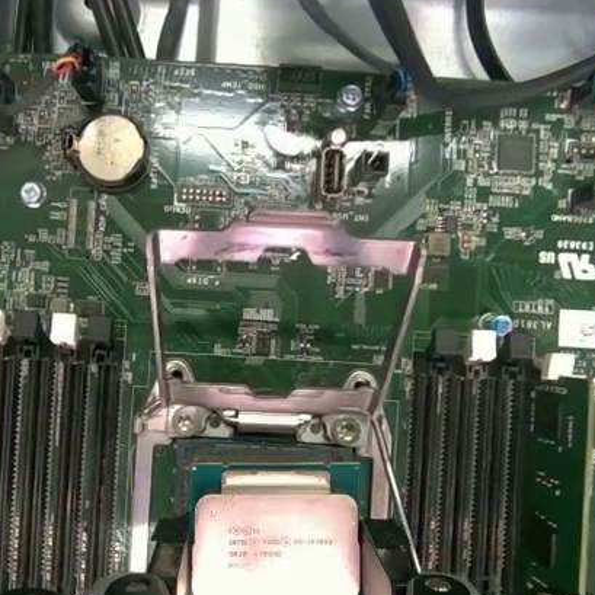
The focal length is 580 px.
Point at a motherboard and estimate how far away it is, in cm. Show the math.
Pixel: (259, 272)
Endpoints: (336, 547), (359, 73)
Span in the image = √((359 − 336)² + (547 − 73)²) = 475 px
Physical span ≈ 13.8 cm
Depth = focal length × physical span / span in the image = 580 × 13.8 / 475 = 16.9 cm
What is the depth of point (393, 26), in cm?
13.6
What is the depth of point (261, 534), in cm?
14.5
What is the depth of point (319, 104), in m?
0.177
